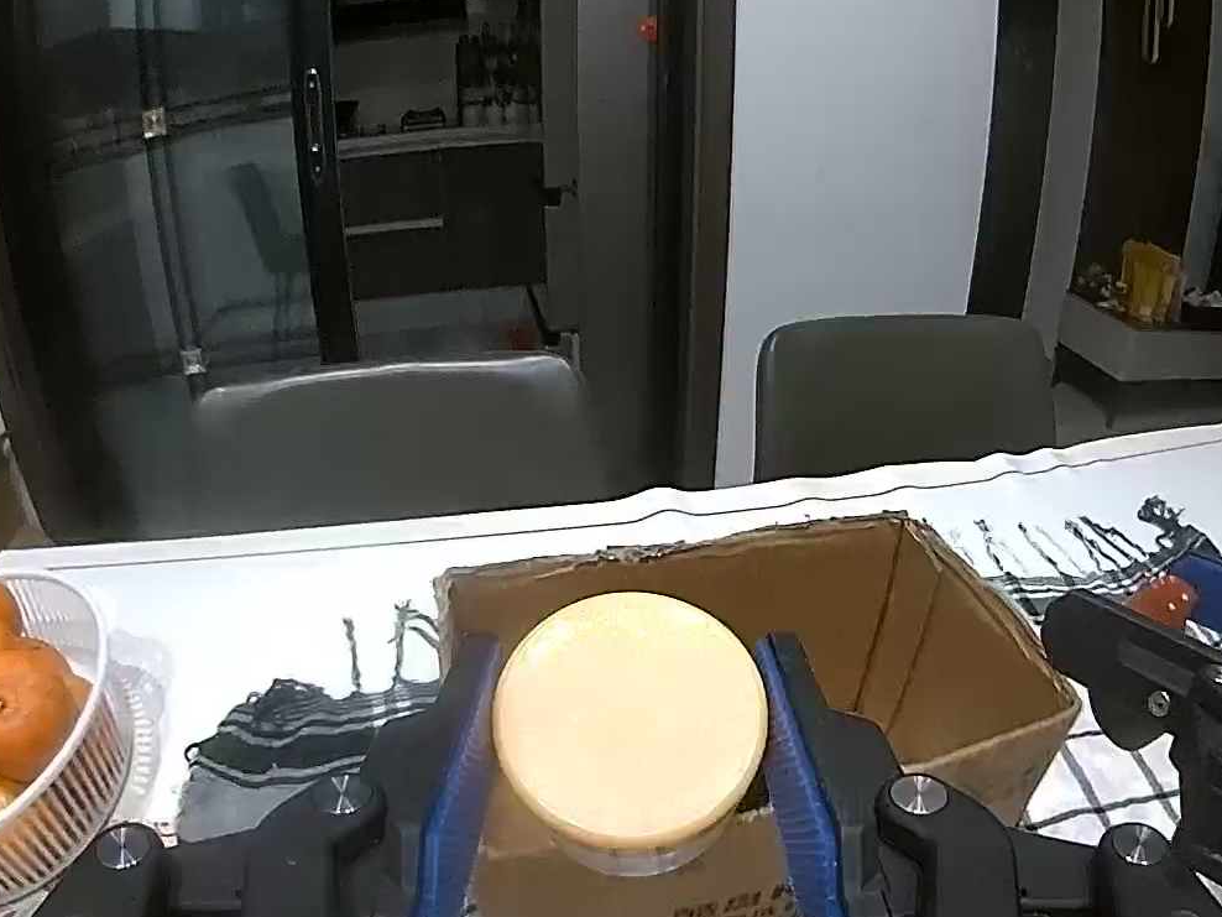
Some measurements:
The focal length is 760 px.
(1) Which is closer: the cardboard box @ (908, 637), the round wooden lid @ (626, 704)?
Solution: The round wooden lid.
